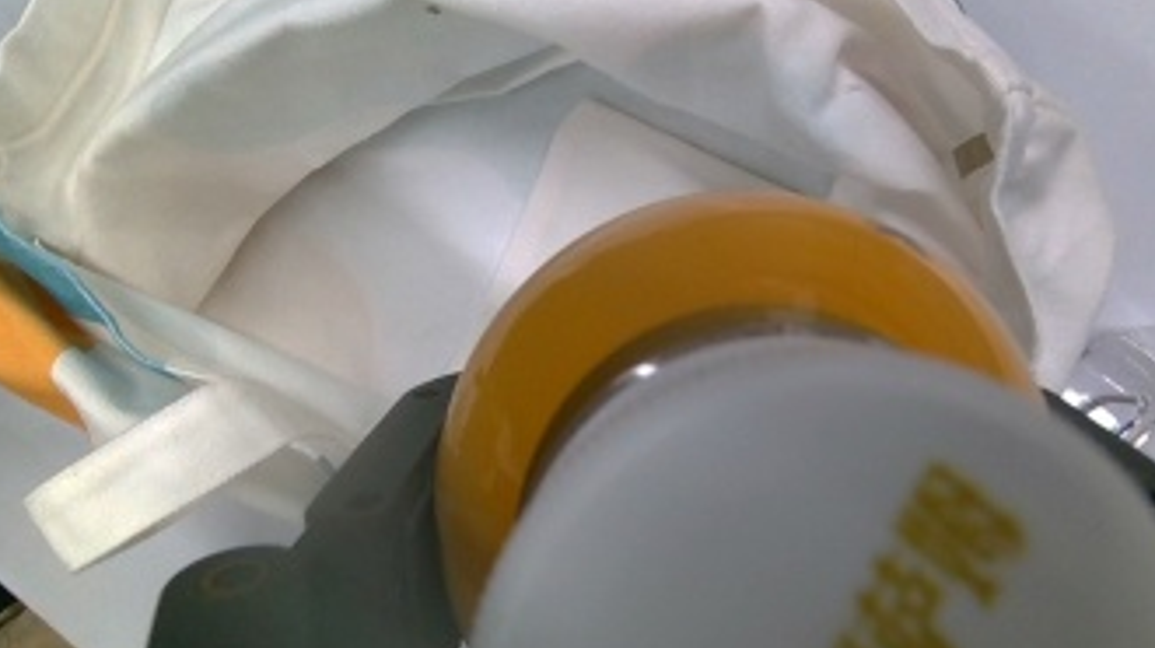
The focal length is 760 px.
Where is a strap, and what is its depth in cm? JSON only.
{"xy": [117, 495], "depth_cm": 19.0}
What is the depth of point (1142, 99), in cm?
25.6
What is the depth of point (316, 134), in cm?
24.4
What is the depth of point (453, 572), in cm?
9.2
